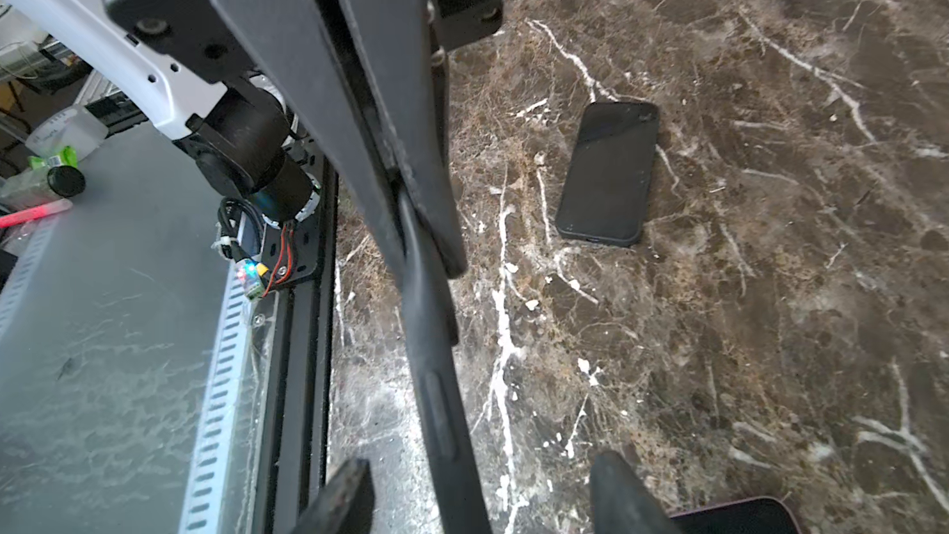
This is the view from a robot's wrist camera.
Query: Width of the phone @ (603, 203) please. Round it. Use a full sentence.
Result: In reality, the phone @ (603, 203) is 7 cm wide.
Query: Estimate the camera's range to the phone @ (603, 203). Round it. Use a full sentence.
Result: The phone @ (603, 203) sits 38 cm from the camera.
